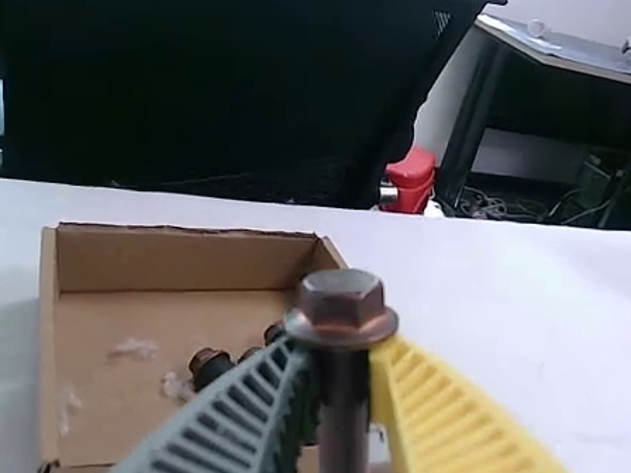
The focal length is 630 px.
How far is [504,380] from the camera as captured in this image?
39.0cm

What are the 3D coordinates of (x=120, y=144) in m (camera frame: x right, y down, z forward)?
(-0.211, -0.101, 0.709)

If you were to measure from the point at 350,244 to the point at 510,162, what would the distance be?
2.326 m

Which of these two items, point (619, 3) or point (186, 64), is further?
point (619, 3)

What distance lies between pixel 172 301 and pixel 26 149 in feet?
1.342

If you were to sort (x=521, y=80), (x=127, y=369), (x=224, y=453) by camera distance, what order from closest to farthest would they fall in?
(x=224, y=453) → (x=127, y=369) → (x=521, y=80)

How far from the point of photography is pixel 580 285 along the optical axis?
537 mm

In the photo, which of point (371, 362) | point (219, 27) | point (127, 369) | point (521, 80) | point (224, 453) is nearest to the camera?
point (224, 453)

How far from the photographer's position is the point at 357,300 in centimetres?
12.1

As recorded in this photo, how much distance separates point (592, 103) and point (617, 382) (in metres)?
2.336

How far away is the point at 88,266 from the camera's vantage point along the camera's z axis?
36.8cm

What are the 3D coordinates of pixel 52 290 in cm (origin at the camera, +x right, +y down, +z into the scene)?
(-12.2, 2.5, 31.0)

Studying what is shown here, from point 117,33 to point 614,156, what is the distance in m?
2.388

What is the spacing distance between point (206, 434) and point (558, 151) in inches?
109.69

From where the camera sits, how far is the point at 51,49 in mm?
628

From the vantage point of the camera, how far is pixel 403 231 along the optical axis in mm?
554

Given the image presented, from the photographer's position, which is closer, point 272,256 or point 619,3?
point 272,256

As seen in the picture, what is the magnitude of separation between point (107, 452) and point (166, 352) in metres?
0.071

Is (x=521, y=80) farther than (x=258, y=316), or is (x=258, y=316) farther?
(x=521, y=80)

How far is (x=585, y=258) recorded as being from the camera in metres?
0.593

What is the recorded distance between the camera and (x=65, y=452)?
0.916 feet

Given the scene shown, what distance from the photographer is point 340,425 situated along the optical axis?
5.02 inches

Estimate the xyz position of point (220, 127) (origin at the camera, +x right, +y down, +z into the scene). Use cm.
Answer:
(-10.7, -12.3, 72.4)
